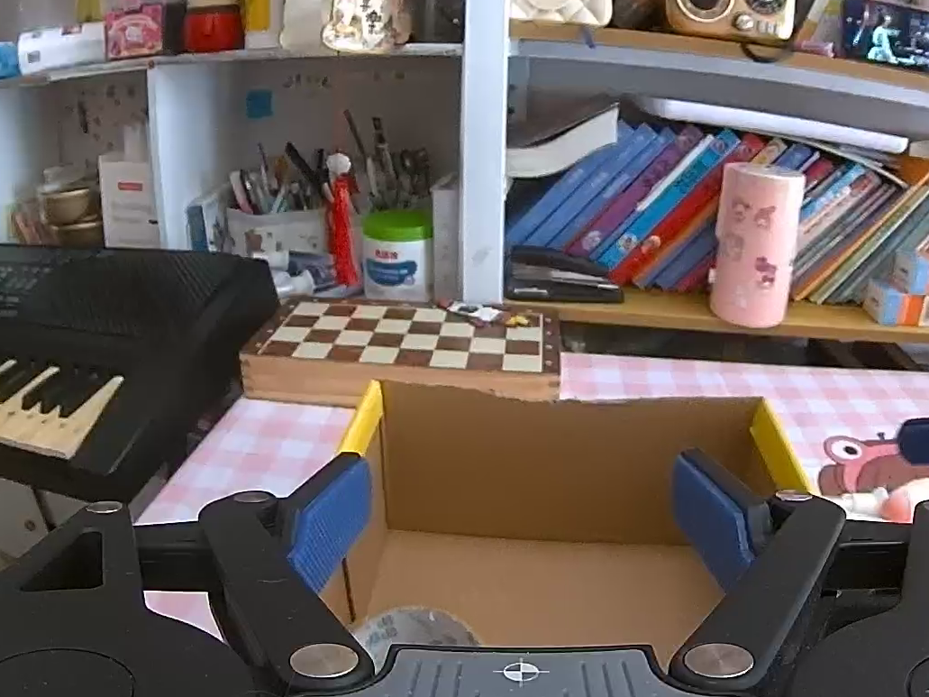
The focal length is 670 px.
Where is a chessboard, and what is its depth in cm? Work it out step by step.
Position in the image: (319, 352)
Edge pixels: (244, 348), (560, 361)
Size in pixels = √((560 − 244)² + (361 − 348)²) = 316 px
Actual size ≈ 28.4 cm
Depth = focal length × actual size ÷ size in pixels = 670 × 28.4 ÷ 316 = 60.2 cm
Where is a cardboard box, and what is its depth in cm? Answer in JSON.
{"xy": [529, 522], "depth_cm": 41.9}
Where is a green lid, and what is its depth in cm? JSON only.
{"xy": [384, 225], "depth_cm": 76.6}
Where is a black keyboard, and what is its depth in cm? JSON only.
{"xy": [63, 371], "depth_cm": 54.5}
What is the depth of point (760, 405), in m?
0.38
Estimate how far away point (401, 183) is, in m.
0.85
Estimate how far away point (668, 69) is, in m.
0.79
